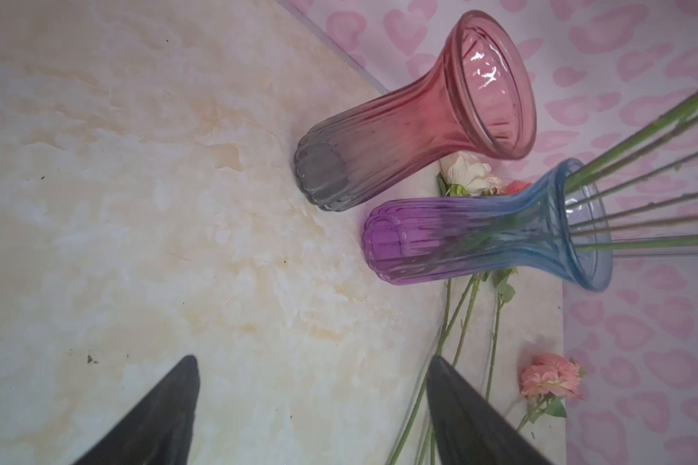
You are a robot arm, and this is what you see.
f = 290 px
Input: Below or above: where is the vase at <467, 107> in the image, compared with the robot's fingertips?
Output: above
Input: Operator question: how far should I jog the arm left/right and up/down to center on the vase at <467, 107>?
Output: 9.9 cm to the right, 6.0 cm up
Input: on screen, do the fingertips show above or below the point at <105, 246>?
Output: below
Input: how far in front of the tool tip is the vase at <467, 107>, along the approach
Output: 12.1 cm
